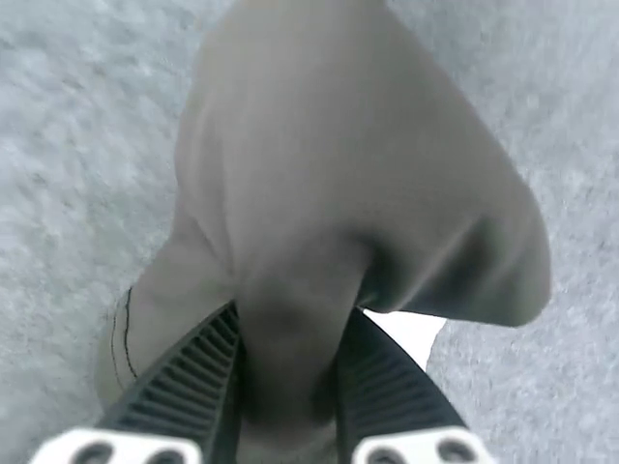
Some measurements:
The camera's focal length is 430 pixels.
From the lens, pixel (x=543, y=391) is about 327 mm away.
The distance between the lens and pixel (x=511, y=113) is 284 mm.
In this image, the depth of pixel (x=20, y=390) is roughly 244 mm.
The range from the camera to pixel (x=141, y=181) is 241 mm.
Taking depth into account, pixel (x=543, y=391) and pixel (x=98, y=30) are 373 mm apart.
